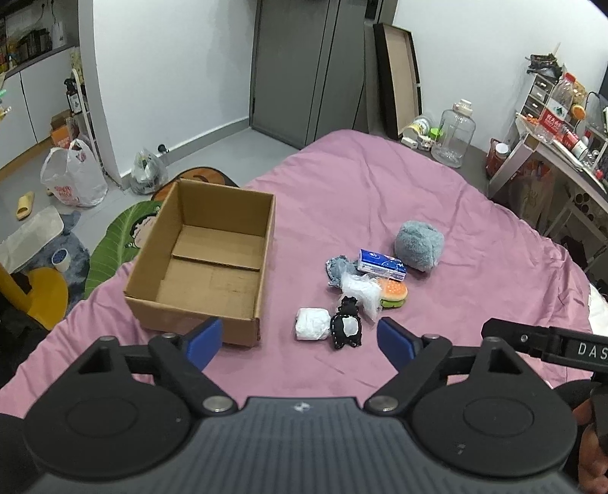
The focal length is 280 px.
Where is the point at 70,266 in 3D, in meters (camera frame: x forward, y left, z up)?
(0.852, 0.920, -0.053)

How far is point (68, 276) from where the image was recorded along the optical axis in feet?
2.700

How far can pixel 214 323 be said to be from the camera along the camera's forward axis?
0.126 m

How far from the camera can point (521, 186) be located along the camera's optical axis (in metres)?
0.808

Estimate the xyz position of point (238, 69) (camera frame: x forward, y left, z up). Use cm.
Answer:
(134.9, 36.2, 105.6)

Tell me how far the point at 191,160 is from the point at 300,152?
0.985 metres

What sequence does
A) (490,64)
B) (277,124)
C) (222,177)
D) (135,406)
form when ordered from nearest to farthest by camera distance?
1. (135,406)
2. (490,64)
3. (222,177)
4. (277,124)

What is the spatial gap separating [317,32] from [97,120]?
113.5cm

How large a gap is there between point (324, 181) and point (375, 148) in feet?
0.710

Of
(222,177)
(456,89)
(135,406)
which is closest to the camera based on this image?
(135,406)

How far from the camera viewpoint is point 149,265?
0.325 meters

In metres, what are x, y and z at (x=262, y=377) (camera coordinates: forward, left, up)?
(0.324, 0.047, -0.154)

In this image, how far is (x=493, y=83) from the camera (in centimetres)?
77.0

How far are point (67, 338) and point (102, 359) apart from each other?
0.355m

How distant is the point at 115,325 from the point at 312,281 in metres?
0.301

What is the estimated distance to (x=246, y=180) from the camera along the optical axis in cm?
134.1

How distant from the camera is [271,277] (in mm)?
425

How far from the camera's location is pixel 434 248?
41.0cm

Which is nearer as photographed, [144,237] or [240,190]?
[240,190]

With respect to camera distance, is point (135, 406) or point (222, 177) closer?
point (135, 406)

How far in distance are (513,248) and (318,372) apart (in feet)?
1.710

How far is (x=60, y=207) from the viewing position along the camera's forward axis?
3.421 ft

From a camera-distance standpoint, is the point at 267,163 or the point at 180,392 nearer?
the point at 180,392
